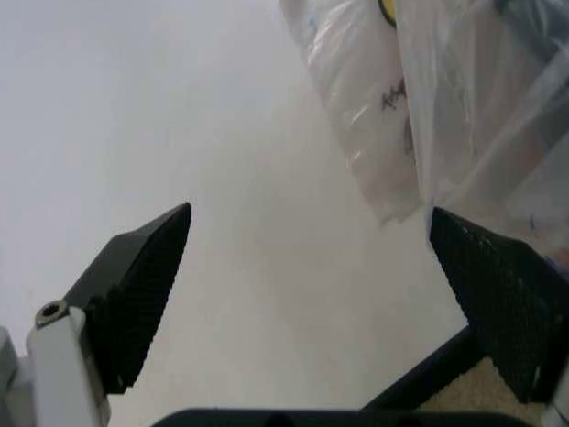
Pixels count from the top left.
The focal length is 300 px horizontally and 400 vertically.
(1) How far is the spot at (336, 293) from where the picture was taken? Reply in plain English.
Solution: Relative to the camera, the spot at (336, 293) sits at a depth of 43.0 centimeters.
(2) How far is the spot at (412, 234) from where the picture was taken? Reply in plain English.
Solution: Relative to the camera, the spot at (412, 234) sits at a depth of 40.8 centimeters.
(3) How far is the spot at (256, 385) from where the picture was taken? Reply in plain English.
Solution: Relative to the camera, the spot at (256, 385) sits at a depth of 47.2 centimeters.
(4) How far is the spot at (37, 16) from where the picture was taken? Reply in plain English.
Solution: Relative to the camera, the spot at (37, 16) sits at a depth of 33.8 centimeters.
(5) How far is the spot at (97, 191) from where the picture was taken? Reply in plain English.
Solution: Relative to the camera, the spot at (97, 191) sits at a depth of 39.0 centimeters.
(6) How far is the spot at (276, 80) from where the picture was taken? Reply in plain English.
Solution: Relative to the camera, the spot at (276, 80) sits at a depth of 35.7 centimeters.
